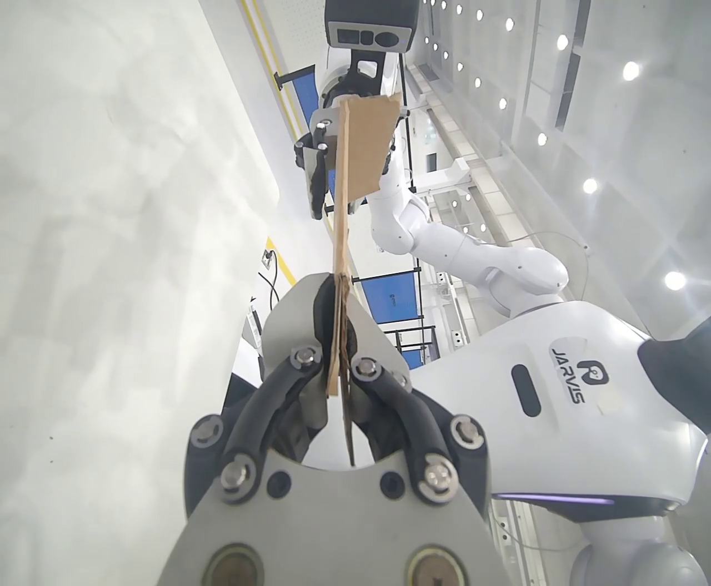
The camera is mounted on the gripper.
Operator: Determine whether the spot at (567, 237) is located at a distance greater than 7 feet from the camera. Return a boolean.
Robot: true
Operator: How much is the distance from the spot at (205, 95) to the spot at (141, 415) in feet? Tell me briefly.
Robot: Somewhere around 1.5 feet.
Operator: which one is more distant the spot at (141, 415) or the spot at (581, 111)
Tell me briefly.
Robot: The spot at (581, 111) is deeper.
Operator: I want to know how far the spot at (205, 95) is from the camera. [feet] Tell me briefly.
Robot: Maybe 1.3 feet.
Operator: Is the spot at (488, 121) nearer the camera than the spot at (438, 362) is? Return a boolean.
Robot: false
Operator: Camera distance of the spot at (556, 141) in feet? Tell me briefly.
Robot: It's roughly 13.2 feet from the lens.
